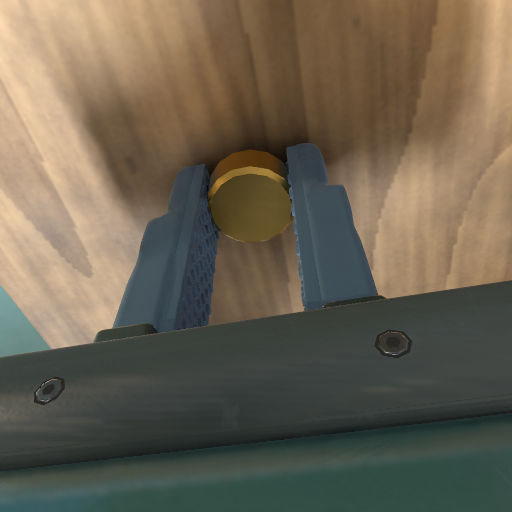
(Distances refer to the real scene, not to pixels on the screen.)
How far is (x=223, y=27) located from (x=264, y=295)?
0.345ft

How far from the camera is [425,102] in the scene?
13.8 centimetres

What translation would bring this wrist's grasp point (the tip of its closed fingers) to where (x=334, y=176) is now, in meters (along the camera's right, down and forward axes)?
(0.029, -0.002, 0.003)

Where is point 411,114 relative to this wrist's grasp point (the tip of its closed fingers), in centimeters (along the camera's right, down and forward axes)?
(5.1, -1.9, -1.1)

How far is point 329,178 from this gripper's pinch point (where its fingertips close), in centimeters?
2.7

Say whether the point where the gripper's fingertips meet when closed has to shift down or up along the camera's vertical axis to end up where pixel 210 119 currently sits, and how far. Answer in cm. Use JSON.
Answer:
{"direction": "up", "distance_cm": 1.8}

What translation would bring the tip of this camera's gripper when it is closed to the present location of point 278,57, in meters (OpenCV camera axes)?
(0.008, -0.032, -0.021)

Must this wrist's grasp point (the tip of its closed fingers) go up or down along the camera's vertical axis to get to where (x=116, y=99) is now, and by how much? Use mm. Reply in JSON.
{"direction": "up", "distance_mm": 23}

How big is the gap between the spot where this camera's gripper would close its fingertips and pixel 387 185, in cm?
4.8

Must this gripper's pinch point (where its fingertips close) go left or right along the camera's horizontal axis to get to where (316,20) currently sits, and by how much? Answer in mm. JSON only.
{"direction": "right", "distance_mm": 18}

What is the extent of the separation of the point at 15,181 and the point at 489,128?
0.161m

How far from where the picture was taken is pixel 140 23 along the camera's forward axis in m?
0.123

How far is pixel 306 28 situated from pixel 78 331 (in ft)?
0.522

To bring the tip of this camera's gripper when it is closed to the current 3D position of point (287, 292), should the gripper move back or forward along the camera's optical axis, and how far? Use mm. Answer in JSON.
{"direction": "forward", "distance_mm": 38}

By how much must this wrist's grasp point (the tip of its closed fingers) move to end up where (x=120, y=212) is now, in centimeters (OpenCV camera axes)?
(-4.8, 1.0, 1.2)

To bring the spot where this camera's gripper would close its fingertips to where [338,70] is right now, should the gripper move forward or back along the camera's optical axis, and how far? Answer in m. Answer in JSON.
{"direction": "back", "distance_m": 0.019}

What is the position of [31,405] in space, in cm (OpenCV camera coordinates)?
(-3.3, 2.2, 6.5)

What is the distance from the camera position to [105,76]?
0.132m

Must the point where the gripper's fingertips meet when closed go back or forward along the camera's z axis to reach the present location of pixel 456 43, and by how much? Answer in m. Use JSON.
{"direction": "back", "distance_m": 0.024}

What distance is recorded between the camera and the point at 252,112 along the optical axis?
0.139 meters
